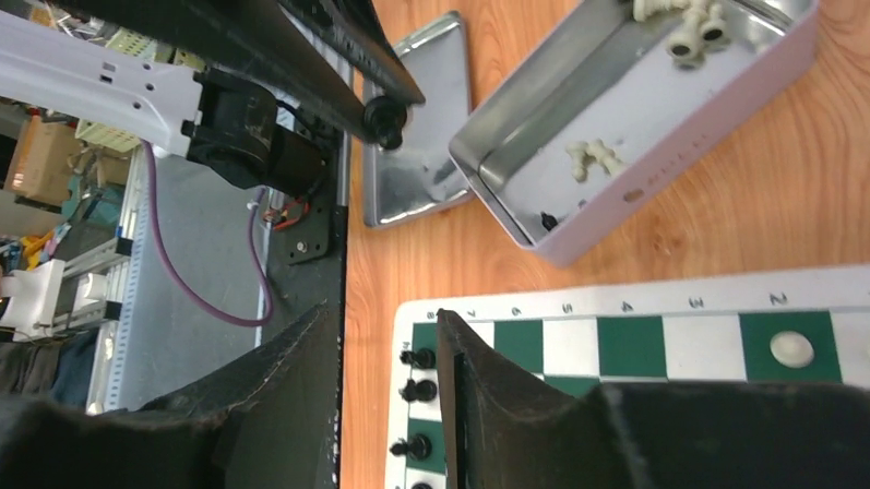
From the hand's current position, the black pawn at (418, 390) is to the right.
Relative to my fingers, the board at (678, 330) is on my right.
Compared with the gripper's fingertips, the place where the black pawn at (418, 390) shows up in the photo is lower.
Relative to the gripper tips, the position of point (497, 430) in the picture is lower.
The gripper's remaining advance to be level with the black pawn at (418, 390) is 0.069 m.
